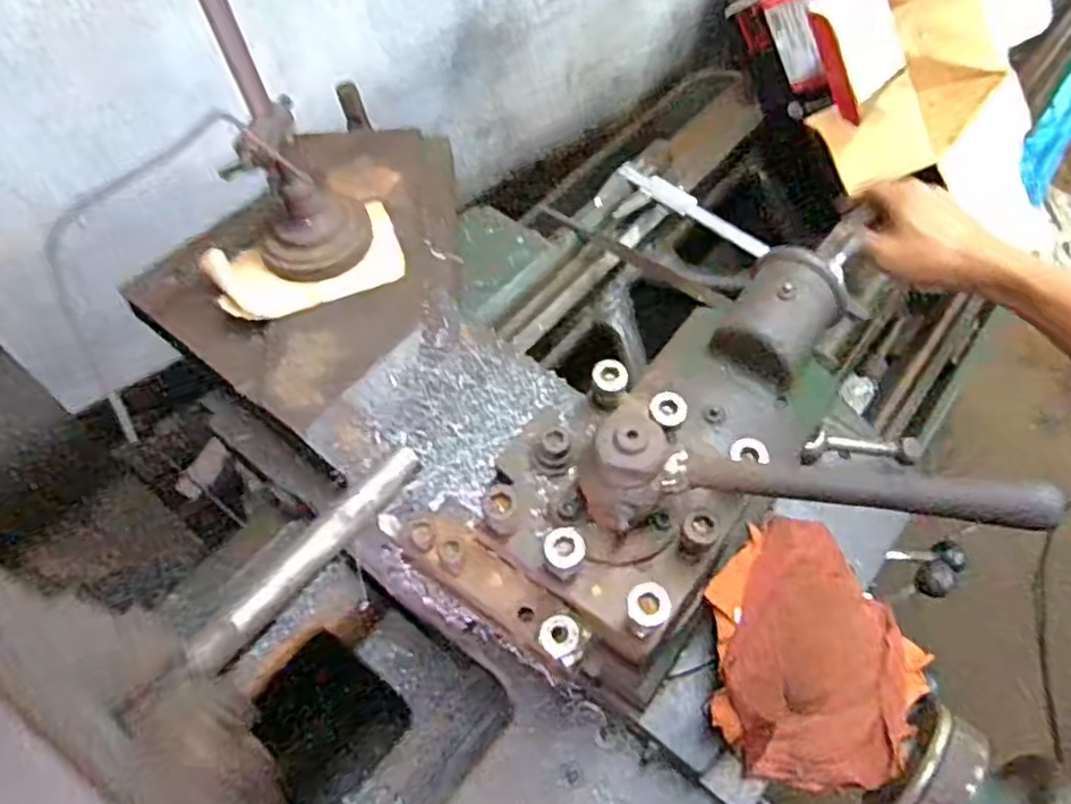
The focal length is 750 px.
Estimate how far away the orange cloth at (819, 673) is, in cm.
48.2
